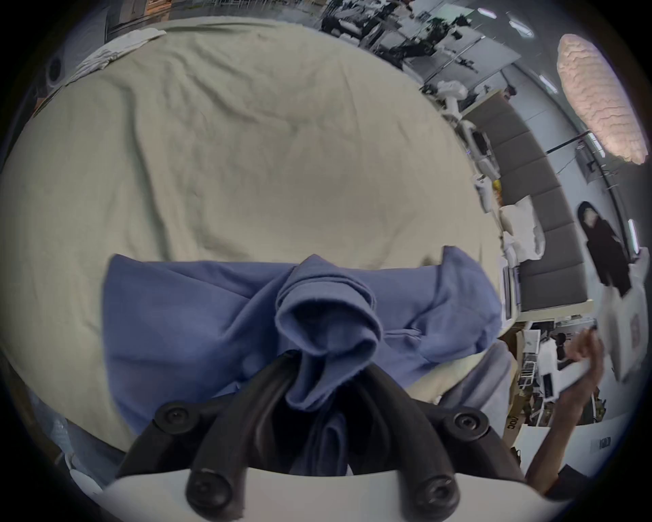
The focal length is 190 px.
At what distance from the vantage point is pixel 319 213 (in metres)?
0.17

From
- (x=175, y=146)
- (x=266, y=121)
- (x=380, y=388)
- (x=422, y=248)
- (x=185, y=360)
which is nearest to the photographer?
(x=380, y=388)

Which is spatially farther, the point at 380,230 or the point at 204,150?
the point at 380,230

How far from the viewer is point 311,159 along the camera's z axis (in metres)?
0.18

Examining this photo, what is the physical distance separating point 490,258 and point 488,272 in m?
0.06

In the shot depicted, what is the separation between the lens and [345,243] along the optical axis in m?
0.18

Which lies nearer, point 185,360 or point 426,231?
point 185,360

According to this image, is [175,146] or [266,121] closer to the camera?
[175,146]

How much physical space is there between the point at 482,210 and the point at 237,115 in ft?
2.00

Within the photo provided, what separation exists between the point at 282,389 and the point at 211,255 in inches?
4.07

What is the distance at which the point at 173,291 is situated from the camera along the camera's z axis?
4.00 inches

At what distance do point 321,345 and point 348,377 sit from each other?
1.9 centimetres

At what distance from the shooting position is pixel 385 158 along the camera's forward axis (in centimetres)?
24.3

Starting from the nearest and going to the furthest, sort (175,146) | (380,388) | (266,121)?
(380,388), (175,146), (266,121)

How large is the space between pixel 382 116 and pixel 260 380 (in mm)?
405

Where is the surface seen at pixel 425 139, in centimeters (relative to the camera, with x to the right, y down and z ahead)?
(22.5, -27.8, 34.3)

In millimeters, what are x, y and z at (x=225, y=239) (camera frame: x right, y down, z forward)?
(-75, -17, 131)

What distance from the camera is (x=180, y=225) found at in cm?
11.5

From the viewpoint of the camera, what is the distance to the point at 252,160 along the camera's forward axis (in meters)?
0.15

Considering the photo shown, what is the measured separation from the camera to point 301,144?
182 mm

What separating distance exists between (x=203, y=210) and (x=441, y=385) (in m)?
0.34

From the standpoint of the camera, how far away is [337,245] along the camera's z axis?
6.80 inches

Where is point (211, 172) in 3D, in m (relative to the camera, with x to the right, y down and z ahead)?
(-0.098, -0.076, 0.134)
